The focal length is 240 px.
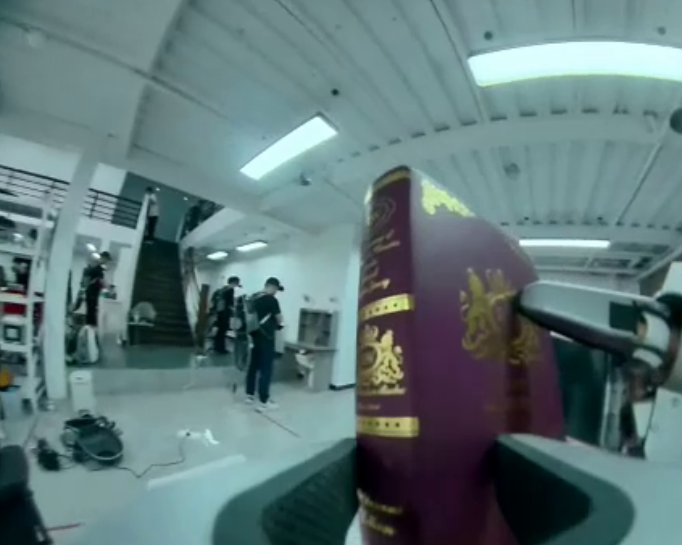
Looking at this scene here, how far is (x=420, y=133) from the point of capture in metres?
2.077

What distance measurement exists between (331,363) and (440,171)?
10.847ft

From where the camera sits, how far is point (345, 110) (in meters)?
2.059

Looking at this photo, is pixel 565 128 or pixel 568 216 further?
pixel 568 216

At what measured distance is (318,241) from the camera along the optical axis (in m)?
4.813

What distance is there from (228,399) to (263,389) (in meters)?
0.561

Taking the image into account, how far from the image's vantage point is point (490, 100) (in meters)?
1.461

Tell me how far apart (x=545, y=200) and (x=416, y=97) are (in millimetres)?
1988

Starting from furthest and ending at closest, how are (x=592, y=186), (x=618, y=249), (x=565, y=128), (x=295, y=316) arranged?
(x=295, y=316) → (x=618, y=249) → (x=592, y=186) → (x=565, y=128)

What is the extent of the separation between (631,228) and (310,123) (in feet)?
13.133

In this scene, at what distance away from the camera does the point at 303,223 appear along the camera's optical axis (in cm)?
464.6

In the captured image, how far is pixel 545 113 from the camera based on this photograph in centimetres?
131.4

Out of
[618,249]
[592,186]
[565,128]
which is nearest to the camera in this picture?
[565,128]

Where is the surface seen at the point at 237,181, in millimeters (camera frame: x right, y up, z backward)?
(-1538, 1340, -3686)

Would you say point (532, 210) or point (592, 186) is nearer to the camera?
point (592, 186)

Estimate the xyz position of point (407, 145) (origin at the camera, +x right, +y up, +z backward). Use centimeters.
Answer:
(55.9, 122.9, -221.7)

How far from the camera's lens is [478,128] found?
5.651 ft

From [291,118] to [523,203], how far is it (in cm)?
277.7

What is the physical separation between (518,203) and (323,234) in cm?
334.5

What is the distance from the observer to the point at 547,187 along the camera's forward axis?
6.759 feet

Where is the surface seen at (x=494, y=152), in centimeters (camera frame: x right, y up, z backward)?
(134.5, 122.1, -195.4)

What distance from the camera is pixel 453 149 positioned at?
6.170 ft

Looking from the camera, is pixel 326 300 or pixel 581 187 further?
pixel 326 300
